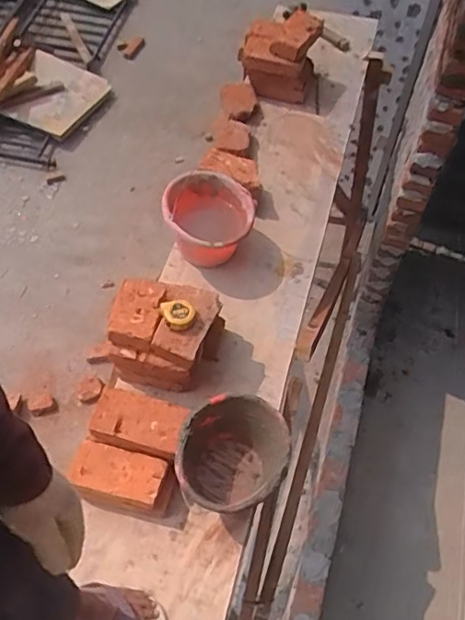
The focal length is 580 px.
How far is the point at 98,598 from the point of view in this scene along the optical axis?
110.5 cm

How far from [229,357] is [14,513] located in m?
0.986

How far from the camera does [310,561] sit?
207.1 cm

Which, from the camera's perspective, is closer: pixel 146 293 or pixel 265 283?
pixel 146 293

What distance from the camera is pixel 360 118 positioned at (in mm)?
2646

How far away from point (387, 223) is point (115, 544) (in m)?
1.530

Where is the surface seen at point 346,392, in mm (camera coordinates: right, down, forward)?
(493, 356, 2472)

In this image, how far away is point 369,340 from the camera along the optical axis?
112.46 inches

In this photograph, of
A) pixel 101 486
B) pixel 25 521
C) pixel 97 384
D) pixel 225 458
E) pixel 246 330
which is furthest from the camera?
pixel 97 384

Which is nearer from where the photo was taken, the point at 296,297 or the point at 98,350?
the point at 296,297

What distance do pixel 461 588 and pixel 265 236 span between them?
5.414 ft

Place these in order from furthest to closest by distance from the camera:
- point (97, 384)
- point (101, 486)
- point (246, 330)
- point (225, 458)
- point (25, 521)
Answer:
1. point (97, 384)
2. point (246, 330)
3. point (225, 458)
4. point (101, 486)
5. point (25, 521)

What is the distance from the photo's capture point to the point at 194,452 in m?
1.309

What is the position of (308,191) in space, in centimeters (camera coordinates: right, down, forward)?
(23.4, -35.9, 178.9)

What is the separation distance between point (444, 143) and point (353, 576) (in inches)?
67.56

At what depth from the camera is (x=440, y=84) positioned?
1.701 meters

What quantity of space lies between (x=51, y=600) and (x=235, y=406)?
2.227 ft

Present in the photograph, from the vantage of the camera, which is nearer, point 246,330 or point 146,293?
point 146,293

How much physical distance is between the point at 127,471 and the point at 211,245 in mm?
590

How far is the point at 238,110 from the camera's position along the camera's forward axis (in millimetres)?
1958

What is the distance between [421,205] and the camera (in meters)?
1.995

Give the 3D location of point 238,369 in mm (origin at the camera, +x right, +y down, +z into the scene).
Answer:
(14, 152, 1474)

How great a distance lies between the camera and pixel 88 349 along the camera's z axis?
2835 mm
